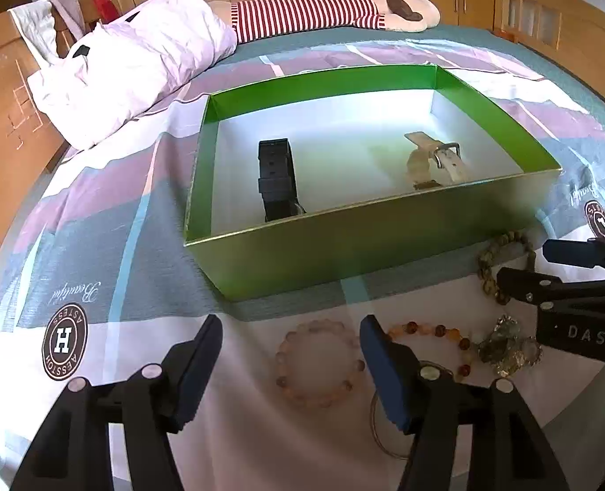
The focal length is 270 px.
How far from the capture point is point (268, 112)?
0.889ft

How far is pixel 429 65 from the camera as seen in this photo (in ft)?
0.802

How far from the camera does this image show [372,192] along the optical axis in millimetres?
228

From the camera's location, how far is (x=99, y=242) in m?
0.238

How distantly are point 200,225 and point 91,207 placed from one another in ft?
0.827

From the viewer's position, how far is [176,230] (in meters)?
0.223

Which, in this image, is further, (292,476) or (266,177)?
(266,177)

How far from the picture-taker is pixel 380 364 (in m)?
0.084

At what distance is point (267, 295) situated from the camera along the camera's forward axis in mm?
182

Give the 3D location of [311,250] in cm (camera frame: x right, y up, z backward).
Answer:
(0.5, -0.3, -15.0)

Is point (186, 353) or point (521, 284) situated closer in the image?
point (186, 353)

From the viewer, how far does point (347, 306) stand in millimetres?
173

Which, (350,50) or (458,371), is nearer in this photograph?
(458,371)

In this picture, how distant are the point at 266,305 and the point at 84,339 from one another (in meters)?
0.172

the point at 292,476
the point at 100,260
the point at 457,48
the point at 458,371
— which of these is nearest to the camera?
the point at 292,476

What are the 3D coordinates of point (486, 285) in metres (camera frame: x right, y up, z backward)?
(0.134, -0.028, -0.162)

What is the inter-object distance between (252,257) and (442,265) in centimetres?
13.4

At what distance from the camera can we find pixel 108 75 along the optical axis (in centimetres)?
37.4

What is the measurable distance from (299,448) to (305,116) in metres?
0.305

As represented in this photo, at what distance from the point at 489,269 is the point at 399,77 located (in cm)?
23.0

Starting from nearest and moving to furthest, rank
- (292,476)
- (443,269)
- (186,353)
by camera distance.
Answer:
(186,353) < (292,476) < (443,269)

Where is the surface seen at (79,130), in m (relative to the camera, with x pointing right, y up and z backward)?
(-0.427, 0.227, -0.360)

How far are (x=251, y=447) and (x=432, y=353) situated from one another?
123 millimetres
